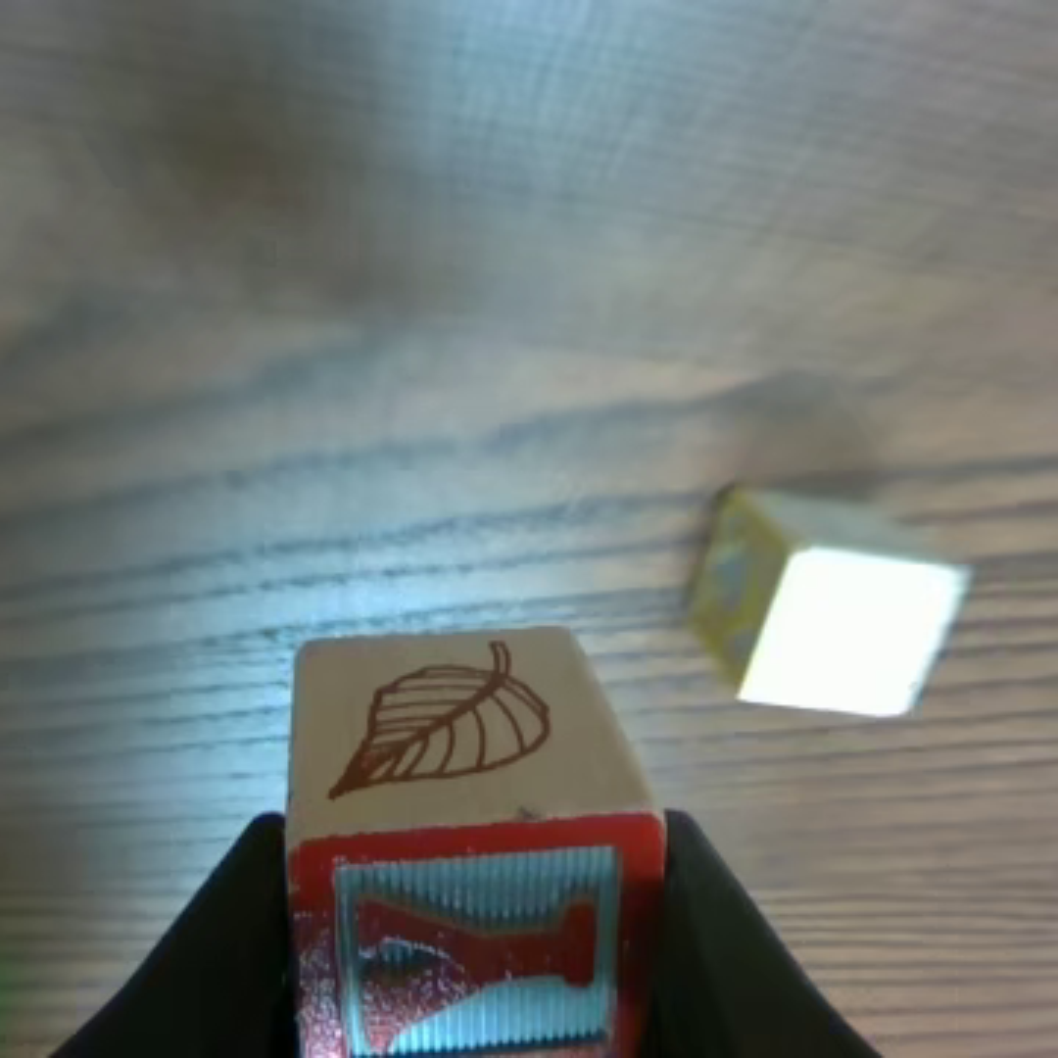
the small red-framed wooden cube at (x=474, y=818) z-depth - 77 millimeters
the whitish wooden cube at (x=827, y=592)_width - 42 millimeters
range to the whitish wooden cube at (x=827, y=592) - 157 millimeters
